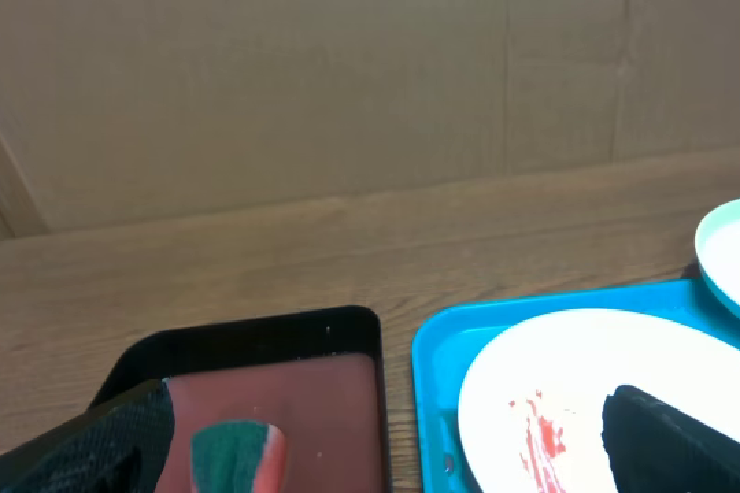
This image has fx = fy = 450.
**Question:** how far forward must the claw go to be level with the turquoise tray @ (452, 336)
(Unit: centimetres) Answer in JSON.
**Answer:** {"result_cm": 21.2}

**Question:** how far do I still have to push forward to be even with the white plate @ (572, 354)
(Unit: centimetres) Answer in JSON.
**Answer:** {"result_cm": 17.3}

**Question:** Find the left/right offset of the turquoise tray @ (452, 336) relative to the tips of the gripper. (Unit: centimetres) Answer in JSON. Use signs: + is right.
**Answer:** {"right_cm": 5.0}

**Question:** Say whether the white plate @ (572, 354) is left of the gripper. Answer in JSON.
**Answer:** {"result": false}

